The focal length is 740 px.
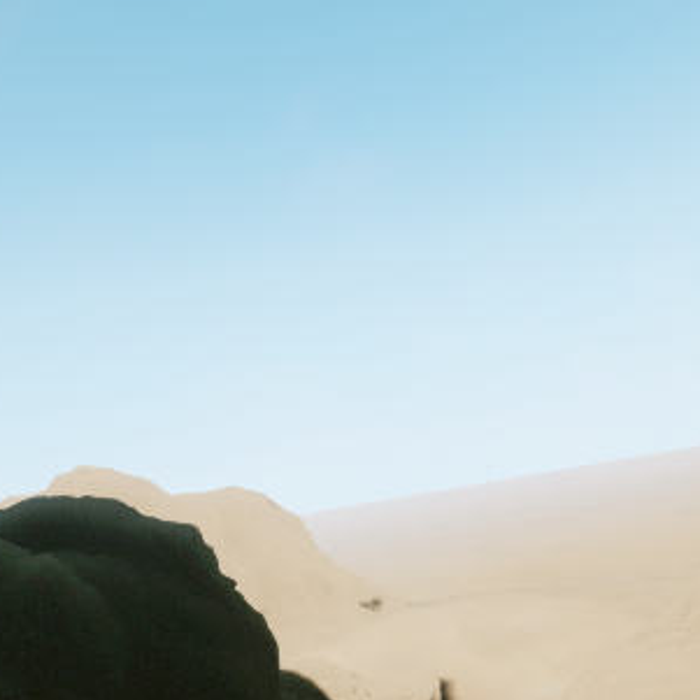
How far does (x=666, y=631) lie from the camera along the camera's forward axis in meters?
52.3

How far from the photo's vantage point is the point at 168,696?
113 feet

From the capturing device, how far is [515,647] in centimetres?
8020

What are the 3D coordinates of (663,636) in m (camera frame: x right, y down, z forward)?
(22.29, 19.98, 52.04)

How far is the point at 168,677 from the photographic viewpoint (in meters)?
34.8

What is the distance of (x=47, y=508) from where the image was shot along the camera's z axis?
135ft

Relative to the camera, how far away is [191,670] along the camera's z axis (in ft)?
116

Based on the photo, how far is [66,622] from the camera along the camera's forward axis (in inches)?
1219

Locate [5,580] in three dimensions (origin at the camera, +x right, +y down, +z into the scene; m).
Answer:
(-13.61, 9.11, 31.17)

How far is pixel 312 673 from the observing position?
56652 millimetres

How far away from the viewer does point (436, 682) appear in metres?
69.9

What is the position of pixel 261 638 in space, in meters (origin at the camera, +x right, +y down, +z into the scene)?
(-4.73, 16.03, 42.91)
